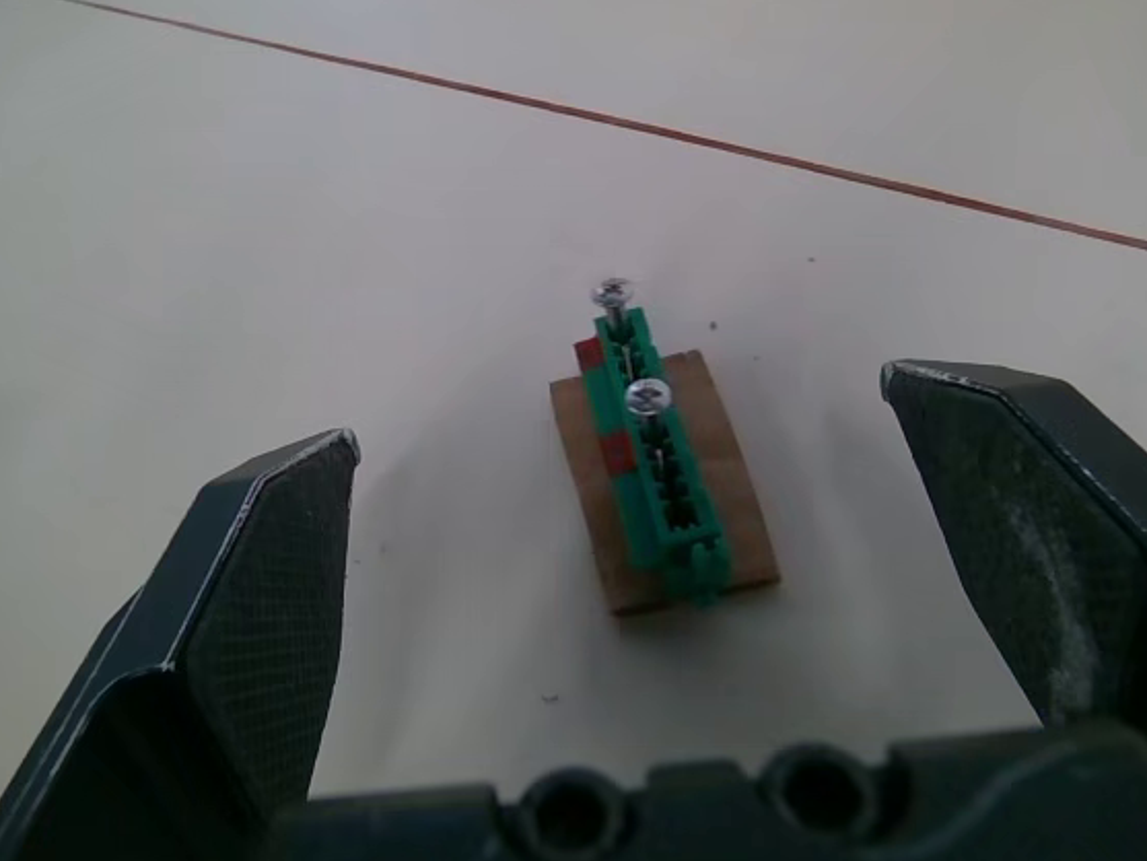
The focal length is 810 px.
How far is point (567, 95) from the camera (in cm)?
19.2
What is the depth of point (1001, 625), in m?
0.077
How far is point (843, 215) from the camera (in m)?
0.156
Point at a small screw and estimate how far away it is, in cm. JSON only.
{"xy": [612, 293], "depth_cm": 12.1}
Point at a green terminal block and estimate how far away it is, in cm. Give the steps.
Position in the image: (670, 522)
Opposite edges: (601, 320), (695, 602)
Apparent span = sqrt((695 - 601)**2 + (602 - 320)**2) = 297 px
Physical span ~ 4.1 cm
Depth = focal length * physical span / apparent span = 810 * 4.1 / 297 = 11.2 cm
